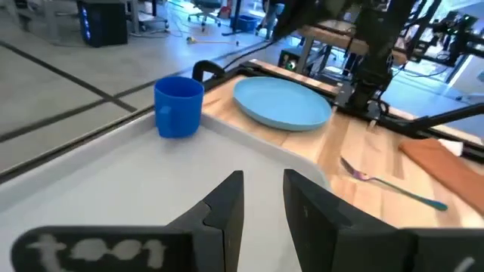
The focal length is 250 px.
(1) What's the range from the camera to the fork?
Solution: 48.3cm.
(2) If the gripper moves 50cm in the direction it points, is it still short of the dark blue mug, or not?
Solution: No.
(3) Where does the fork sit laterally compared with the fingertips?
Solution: Right 21.6cm.
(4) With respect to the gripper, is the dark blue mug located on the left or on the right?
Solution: Left.
